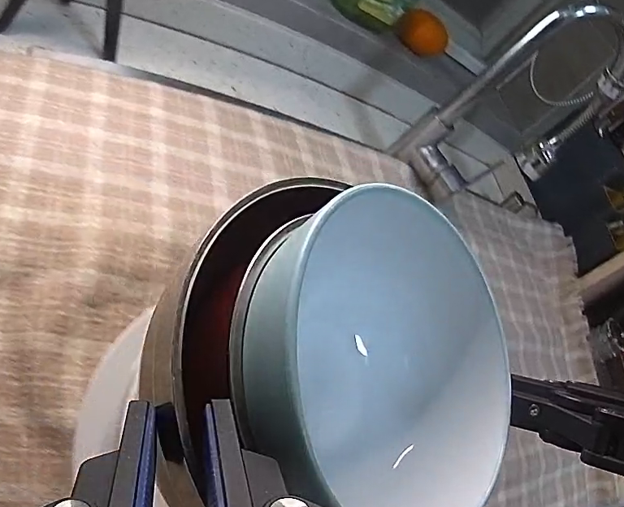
- Is the surface at column 517, row 210 more in the foreground than the surface at column 227, row 79? True or false?
- False
- The surface at column 104, row 69 is further than the surface at column 87, row 145 by how much in cm? Reply in plain English.
- Taking the surface at column 87, row 145 as the reference, the surface at column 104, row 69 is farther away by 9.2 cm.
- How far off is the surface at column 11, row 70 from the surface at column 104, row 69 in cm? Reply in plain English.
- The estimated distance from the surface at column 11, row 70 to the surface at column 104, row 69 is 10.7 cm.
- Any idea how far the surface at column 105, row 183 is from the surface at column 87, row 145 in cm? Reply in plain English.
- Straight-line distance, the surface at column 105, row 183 to the surface at column 87, row 145: 3.3 cm.
